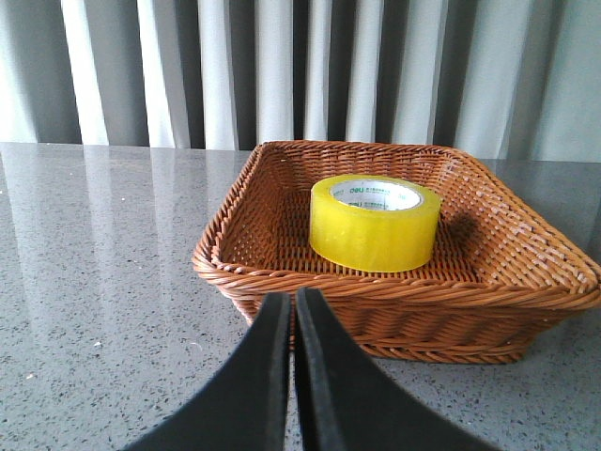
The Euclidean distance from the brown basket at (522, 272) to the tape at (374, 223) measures 110 millimetres.
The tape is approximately 104 millimetres in width.
